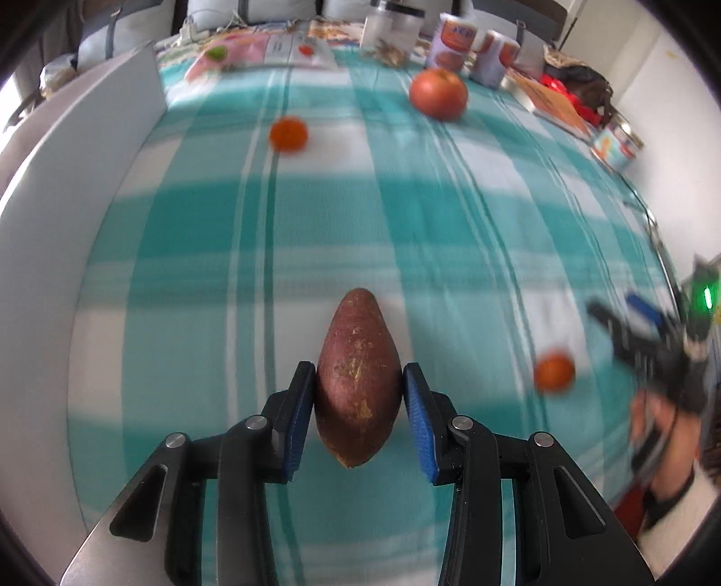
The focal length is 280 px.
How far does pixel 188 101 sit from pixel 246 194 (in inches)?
8.41

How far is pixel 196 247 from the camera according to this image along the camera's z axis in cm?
15.9

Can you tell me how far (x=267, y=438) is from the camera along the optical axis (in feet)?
0.225

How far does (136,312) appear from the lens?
135mm

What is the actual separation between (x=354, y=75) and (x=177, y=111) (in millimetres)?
231

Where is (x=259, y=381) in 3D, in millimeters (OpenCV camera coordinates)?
(-52, 44, 136)

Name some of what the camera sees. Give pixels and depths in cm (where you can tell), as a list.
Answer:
- red apple (438, 93): 22.6 cm
- reddish-brown sweet potato (358, 374): 10.2 cm
- white box wall (90, 149)
- teal checked cloth (405, 235): 18.5 cm

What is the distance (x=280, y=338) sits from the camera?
0.147 meters

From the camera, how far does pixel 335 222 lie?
0.181 metres

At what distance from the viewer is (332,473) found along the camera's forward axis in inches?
4.80

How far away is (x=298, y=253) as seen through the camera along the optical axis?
16.8 centimetres

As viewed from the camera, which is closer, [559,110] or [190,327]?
[190,327]

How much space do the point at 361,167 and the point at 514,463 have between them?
0.214 m

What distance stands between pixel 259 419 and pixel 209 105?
1.073 ft

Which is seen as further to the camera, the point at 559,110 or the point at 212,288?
the point at 559,110

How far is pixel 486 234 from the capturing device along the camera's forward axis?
0.199 metres

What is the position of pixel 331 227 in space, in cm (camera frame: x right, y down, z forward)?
(-1.7, -4.7, 17.9)
